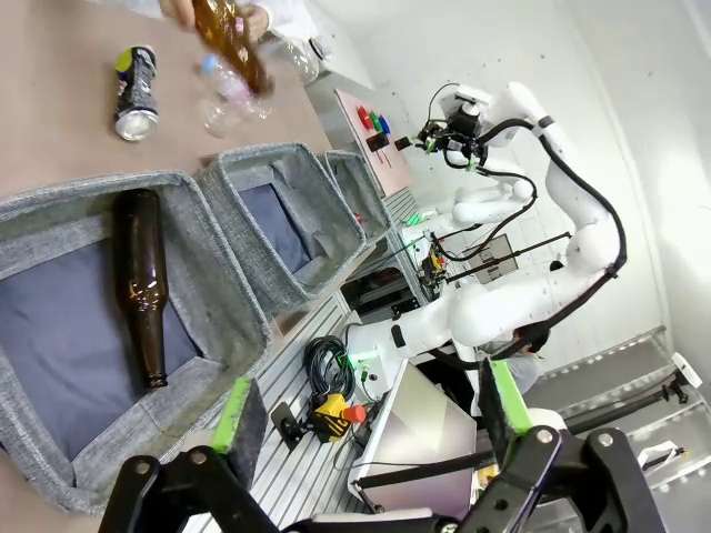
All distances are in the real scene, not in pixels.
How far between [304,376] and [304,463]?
7.53 inches

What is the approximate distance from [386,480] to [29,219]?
672 millimetres

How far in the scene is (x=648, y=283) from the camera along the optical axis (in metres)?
3.287

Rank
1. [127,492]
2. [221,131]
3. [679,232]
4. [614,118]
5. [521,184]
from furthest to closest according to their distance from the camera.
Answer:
[614,118], [679,232], [521,184], [221,131], [127,492]

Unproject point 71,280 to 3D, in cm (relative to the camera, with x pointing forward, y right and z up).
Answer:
(30.7, -26.1, -0.7)

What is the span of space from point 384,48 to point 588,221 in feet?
9.890

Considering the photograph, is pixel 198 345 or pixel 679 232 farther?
pixel 679 232

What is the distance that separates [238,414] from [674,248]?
12.524 ft

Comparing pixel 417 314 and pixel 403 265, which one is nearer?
pixel 417 314

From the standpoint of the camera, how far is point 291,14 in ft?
4.239

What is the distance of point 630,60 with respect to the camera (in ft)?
6.651

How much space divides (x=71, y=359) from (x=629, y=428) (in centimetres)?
359.4

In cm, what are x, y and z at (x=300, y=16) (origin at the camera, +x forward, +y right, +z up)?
(139.0, -22.3, 103.5)

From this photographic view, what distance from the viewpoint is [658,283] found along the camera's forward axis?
3.230 meters

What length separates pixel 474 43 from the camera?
2907 millimetres

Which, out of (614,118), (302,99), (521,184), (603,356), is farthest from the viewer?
(603,356)

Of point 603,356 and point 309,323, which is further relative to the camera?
point 603,356

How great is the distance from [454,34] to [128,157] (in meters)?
3.311

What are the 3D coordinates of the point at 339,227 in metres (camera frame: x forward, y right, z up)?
(0.745, -0.031, 0.084)

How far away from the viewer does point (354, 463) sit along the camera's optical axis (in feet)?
2.827

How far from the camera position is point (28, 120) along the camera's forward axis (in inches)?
11.52

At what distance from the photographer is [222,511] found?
79mm

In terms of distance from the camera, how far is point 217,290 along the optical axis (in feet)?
1.431
